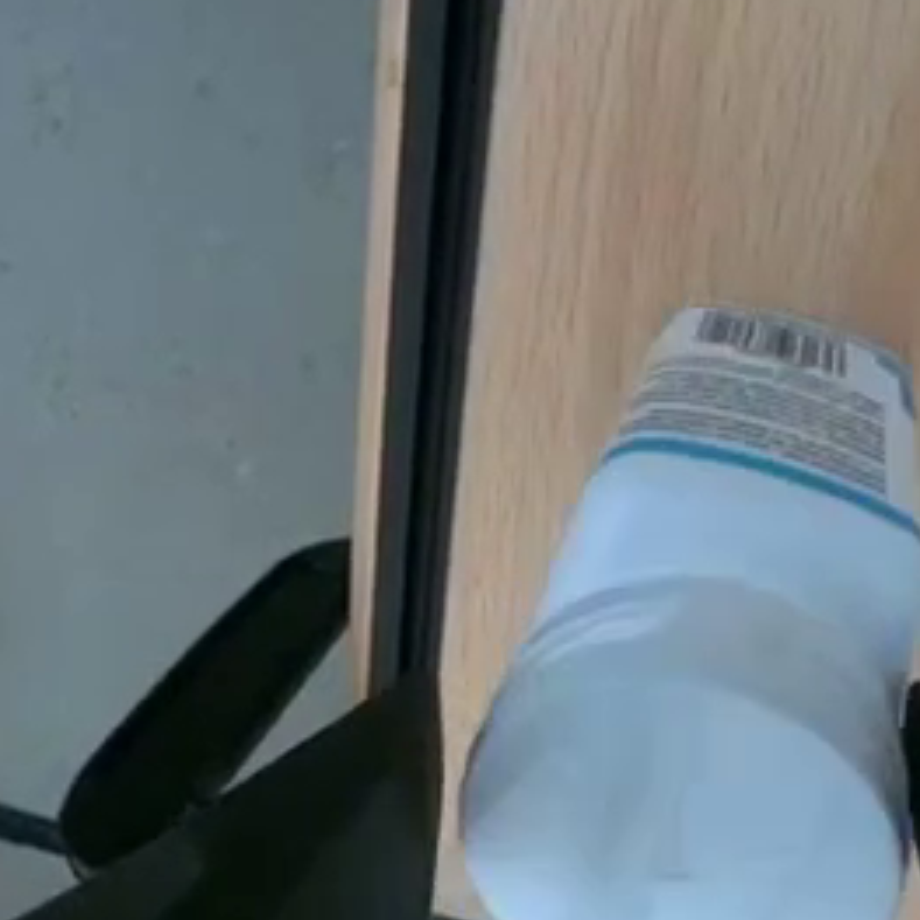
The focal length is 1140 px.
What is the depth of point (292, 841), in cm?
7.1
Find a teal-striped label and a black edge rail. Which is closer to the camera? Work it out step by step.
Teal-striped label: pixel (767, 418), depth ≈ 12.0 cm
Black edge rail: pixel (439, 274), depth ≈ 17.1 cm
Depths: 12.0 < 17.1
Answer: teal-striped label
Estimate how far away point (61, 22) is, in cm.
108.9
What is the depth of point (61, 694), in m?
1.488
